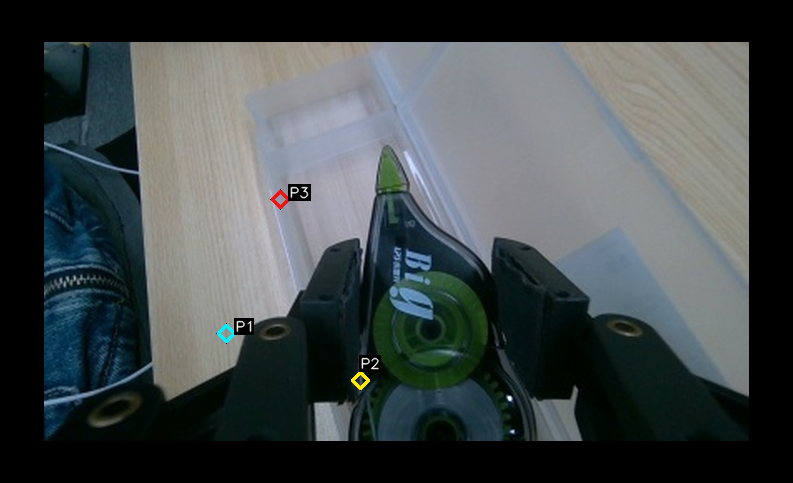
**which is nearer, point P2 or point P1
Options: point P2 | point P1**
point P2

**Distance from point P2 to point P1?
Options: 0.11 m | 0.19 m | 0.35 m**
0.11 m

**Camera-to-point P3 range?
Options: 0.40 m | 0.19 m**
0.19 m

